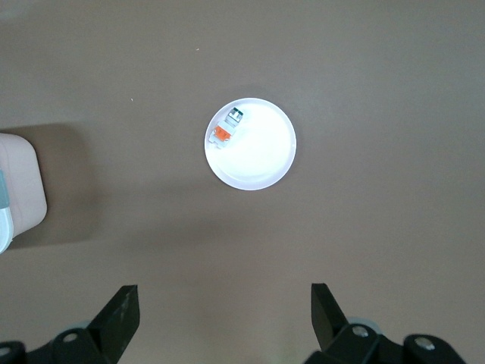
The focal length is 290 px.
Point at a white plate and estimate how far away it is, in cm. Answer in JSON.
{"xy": [258, 155], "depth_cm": 60.5}
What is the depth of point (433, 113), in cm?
59.0
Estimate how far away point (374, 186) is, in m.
0.613
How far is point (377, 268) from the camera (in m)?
0.638
